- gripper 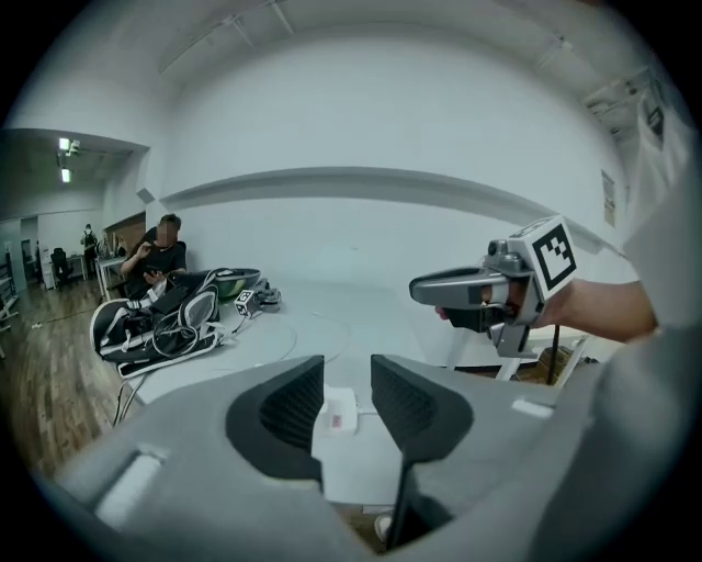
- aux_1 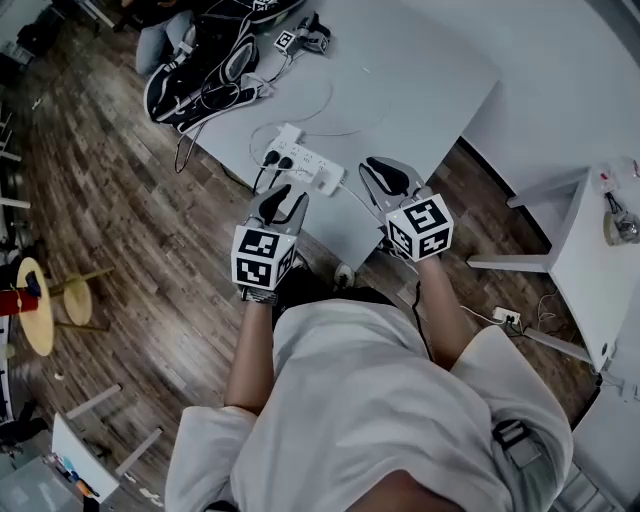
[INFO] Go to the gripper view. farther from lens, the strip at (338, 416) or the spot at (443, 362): spot at (443, 362)
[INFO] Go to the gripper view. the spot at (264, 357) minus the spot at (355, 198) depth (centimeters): -64.8
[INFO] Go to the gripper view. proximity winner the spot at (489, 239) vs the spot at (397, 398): spot at (397, 398)
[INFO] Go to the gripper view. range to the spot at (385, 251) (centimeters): 108.9
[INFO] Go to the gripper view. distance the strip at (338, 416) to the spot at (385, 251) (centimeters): 98.5
